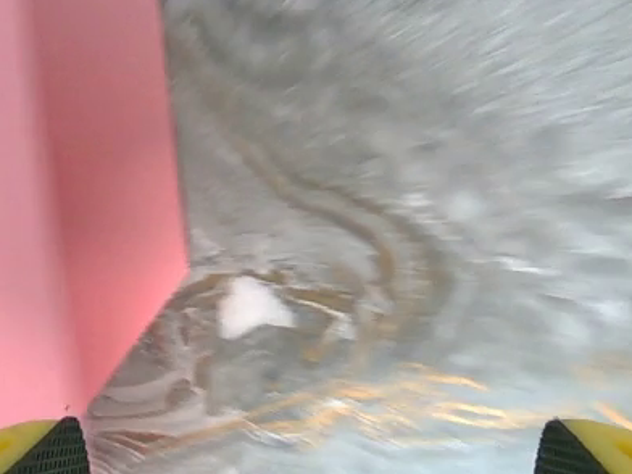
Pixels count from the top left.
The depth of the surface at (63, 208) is 7 inches.
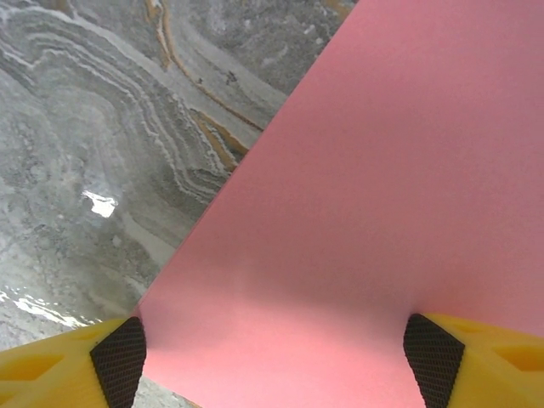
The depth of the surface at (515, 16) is 3 inches.
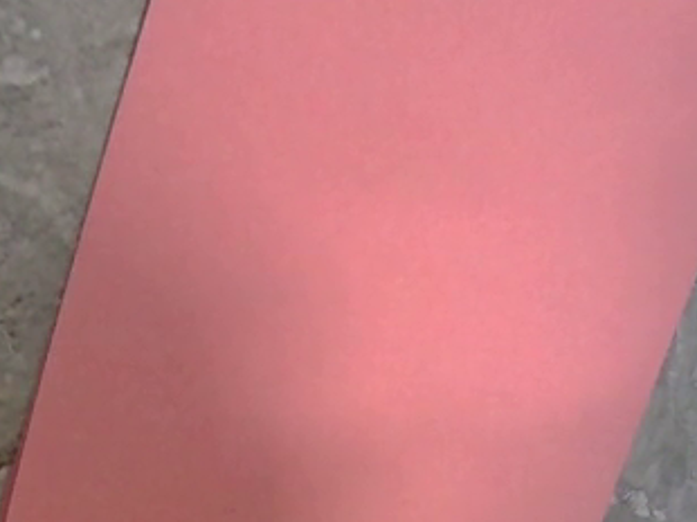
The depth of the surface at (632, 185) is 5 inches.
